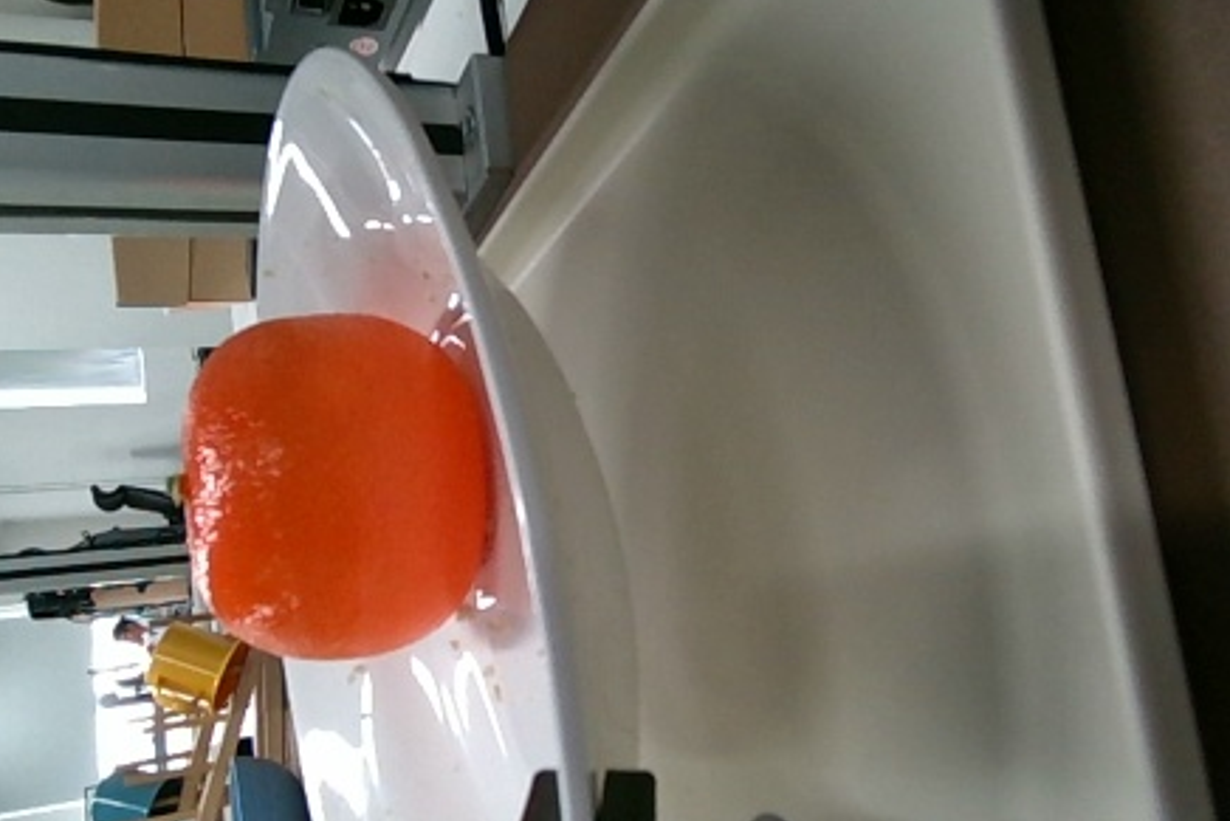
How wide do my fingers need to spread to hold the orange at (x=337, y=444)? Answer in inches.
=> 2in
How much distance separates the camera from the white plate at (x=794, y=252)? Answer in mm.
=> 184mm
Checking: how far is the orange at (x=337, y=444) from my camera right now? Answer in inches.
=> 7in
